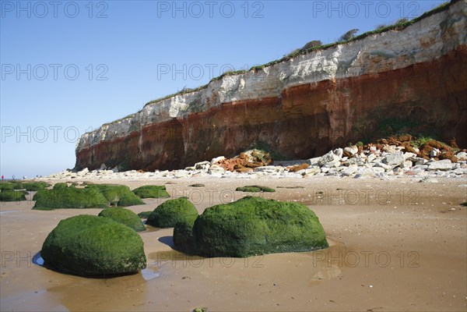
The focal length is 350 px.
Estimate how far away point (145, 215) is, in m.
8.344
